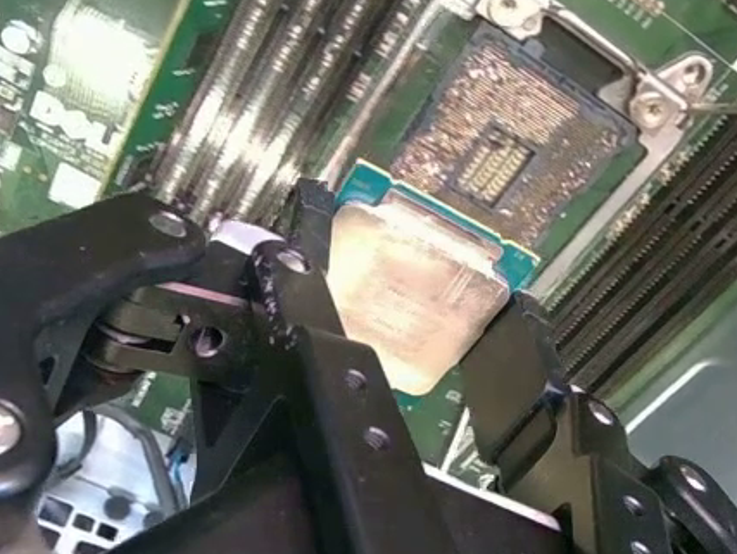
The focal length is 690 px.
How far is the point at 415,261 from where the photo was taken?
0.466 feet

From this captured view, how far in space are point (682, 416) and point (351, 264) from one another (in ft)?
0.426

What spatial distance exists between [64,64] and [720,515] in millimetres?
177

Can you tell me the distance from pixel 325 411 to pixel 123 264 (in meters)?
0.035

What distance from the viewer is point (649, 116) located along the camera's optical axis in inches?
6.92

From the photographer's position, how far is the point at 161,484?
0.215m

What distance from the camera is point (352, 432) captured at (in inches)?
3.00

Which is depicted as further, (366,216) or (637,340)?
(637,340)

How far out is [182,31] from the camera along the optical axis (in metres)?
0.144

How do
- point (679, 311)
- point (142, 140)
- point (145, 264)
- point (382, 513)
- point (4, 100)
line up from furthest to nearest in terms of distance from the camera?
point (679, 311) > point (4, 100) > point (142, 140) > point (145, 264) > point (382, 513)

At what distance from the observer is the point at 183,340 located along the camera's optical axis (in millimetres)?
104

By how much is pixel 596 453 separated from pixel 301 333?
0.052 metres

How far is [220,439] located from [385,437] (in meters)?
0.034

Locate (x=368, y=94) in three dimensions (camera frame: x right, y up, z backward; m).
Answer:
(0.000, 0.047, -0.179)

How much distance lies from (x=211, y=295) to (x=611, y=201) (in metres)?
0.129

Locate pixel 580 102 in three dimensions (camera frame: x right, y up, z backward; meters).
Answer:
(0.054, 0.044, -0.177)

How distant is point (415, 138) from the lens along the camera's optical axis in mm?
183

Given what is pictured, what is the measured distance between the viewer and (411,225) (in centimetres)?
13.9

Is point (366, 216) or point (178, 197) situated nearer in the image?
point (366, 216)

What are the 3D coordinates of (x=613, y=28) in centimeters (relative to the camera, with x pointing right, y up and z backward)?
(6.0, 6.1, -17.0)

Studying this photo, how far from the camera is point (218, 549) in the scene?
2.45 inches

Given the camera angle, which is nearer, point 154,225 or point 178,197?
point 154,225

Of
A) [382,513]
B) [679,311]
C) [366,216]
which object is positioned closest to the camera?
[382,513]
